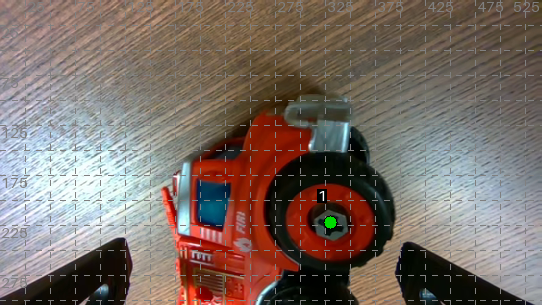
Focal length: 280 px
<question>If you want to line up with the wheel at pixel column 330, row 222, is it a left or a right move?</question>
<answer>Right</answer>
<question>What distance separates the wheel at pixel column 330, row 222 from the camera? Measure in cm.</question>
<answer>7.0cm</answer>
